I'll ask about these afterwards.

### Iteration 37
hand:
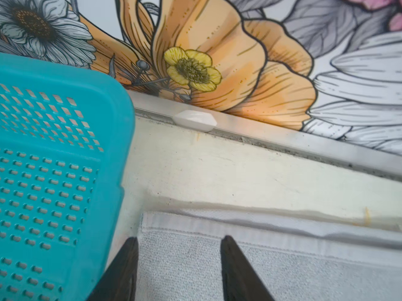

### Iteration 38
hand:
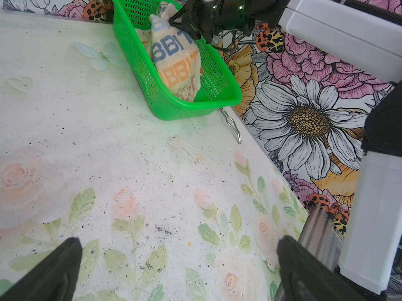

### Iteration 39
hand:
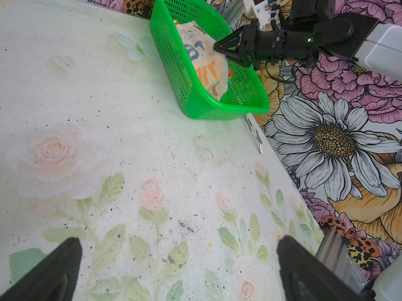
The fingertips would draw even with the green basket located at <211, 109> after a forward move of 33.4 centimetres.
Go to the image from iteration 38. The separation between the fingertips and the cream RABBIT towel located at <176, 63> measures 43.6 centimetres.
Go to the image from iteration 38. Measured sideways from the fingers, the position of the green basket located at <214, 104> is 7.7 centimetres right.
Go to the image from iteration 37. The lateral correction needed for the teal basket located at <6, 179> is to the left.
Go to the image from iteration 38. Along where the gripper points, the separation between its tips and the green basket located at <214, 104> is 35.3 centimetres.
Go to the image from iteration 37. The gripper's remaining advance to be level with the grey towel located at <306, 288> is 4.2 centimetres.
